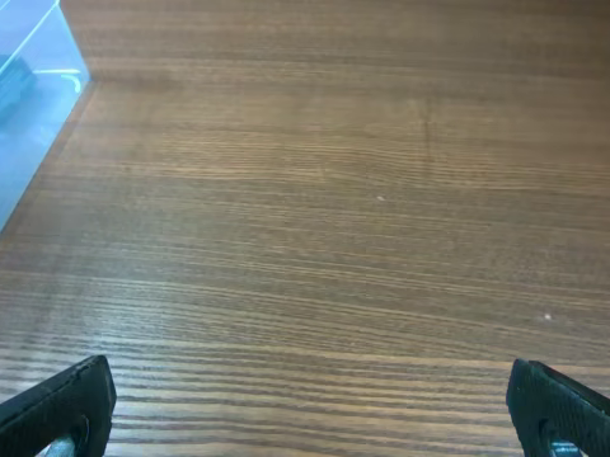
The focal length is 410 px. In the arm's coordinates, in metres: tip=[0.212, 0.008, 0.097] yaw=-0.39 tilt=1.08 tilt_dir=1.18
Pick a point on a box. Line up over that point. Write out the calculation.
Box: pixel (4, 76)
Where the gripper would land: (319, 456)
Error right in the image ≈ -0.200 m
Error up in the image ≈ 0.198 m
Image right, in the arm's axes = (cos(yaw), sin(yaw)) = (cos(-0.39), sin(-0.39)) = (0.925, -0.380)
Image up, in the arm's axes = (-sin(yaw), cos(yaw)) = (0.380, 0.925)
Move = error right × image right + error up × image up = -0.200 × (0.925, -0.380) + 0.198 × (0.380, 0.925) = (-0.110, 0.259) m
New position = tip + move = (0.212, 0.008) + (-0.110, 0.259) = (0.102, 0.267) m
Distance to move = √((-0.110)² + 0.259²) = 0.281 m
Lined up already (within 0.02 m)? 0.281 ≥ 0.02, so no
